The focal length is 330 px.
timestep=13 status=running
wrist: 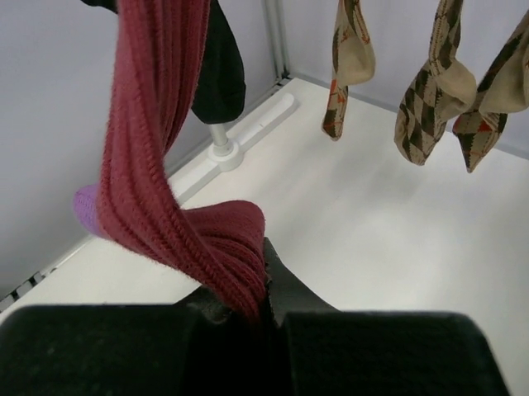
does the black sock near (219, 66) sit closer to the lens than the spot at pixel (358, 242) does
yes
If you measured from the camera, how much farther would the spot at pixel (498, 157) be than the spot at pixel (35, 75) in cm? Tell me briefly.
About 6.7 centimeters.
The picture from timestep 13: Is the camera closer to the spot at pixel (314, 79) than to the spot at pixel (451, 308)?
no
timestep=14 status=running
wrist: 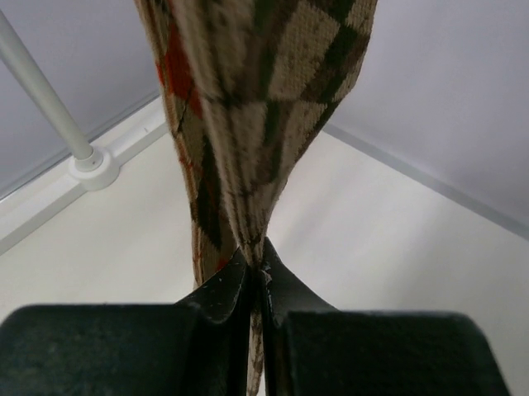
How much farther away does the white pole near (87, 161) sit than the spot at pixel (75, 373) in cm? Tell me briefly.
Close to 38.1 centimeters.
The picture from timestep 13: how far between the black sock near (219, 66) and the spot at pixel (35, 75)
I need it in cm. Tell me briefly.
30.2 centimeters or so.
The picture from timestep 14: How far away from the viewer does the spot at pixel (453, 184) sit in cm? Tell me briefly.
It's about 43.2 centimeters away.
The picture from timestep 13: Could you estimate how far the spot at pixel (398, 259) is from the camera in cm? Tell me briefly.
42.0 centimeters, roughly.
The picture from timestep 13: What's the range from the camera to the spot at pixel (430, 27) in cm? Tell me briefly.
Roughly 48.7 centimeters.
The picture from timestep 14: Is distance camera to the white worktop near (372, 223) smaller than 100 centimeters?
yes
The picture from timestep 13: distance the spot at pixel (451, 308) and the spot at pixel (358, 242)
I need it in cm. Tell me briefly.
13.2 centimeters or so.
